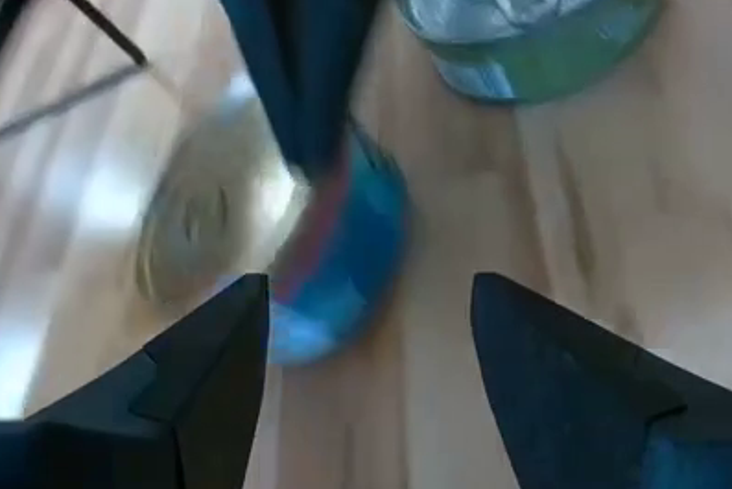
Give the pixel coordinates of the blue tin. (Use "None" if it's out of view.)
(347, 240)

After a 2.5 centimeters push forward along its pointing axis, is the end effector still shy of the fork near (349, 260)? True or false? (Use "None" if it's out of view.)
None

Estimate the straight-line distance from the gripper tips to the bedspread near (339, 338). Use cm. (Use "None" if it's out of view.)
None

